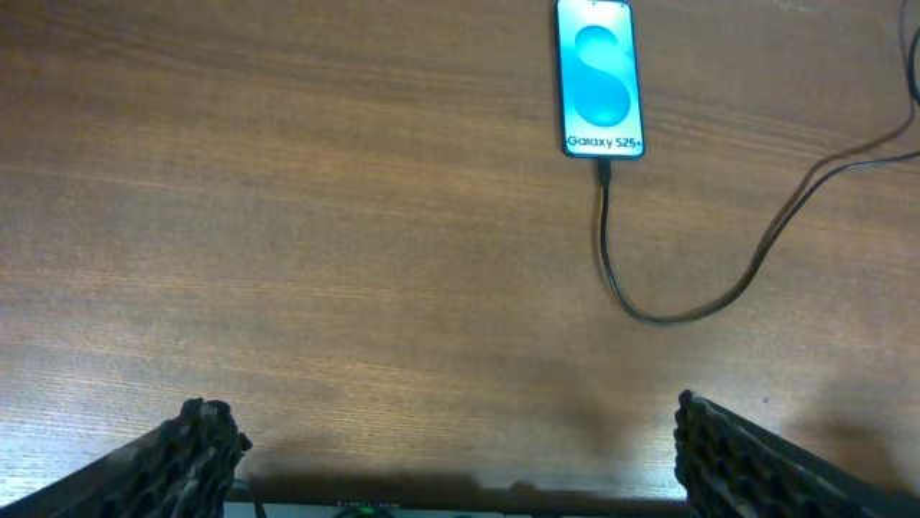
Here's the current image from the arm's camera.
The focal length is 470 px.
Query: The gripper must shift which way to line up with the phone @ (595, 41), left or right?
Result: right
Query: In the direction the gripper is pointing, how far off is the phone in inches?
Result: 16.1 inches
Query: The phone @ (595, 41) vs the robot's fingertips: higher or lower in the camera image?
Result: higher
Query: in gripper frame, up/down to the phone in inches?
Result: 2.6 inches up
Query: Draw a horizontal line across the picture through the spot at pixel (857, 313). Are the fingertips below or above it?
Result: below
